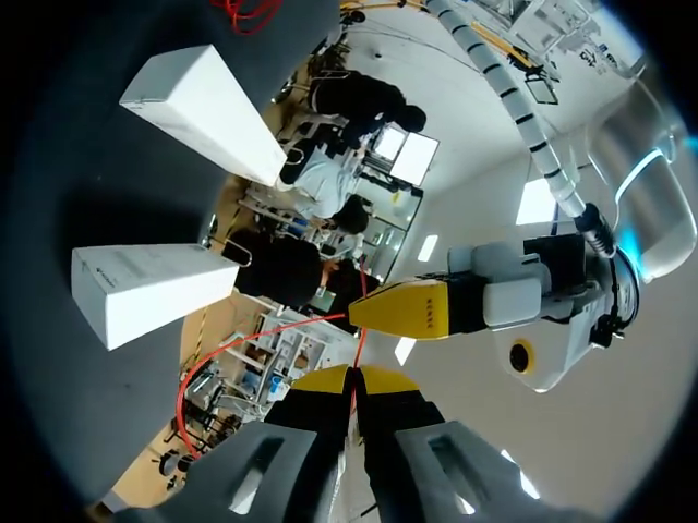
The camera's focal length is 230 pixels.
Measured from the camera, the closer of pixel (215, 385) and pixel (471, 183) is pixel (215, 385).
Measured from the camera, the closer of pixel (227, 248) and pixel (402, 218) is pixel (227, 248).
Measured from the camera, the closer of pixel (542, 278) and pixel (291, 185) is pixel (542, 278).
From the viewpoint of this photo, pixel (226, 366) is 3.04 m away.
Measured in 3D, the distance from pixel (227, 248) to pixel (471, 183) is 4.22 m.
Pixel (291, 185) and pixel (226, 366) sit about 3.22 m from each other.
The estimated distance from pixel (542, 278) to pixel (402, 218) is 6.17 m.
